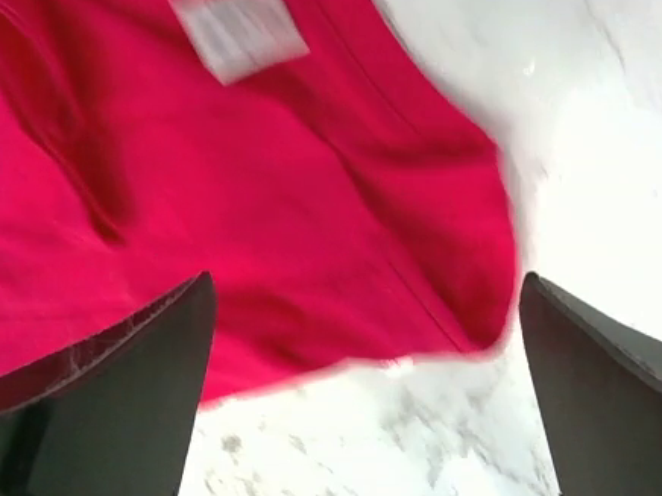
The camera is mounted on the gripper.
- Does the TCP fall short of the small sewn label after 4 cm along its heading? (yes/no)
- Yes
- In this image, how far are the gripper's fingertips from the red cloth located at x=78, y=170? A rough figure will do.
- The red cloth is located 14 cm from the end effector's fingertips.
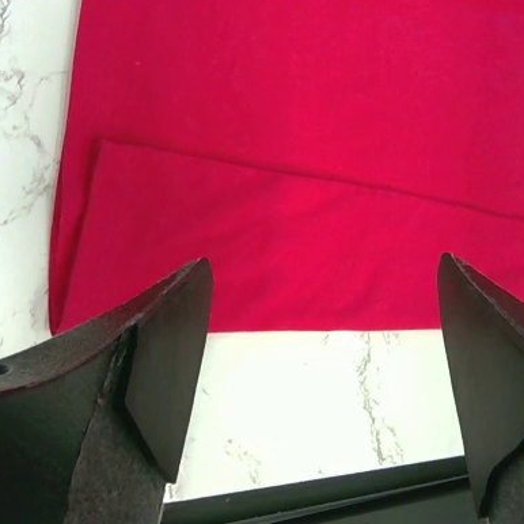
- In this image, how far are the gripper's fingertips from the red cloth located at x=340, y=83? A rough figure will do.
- The red cloth is located 25 cm from the end effector's fingertips.
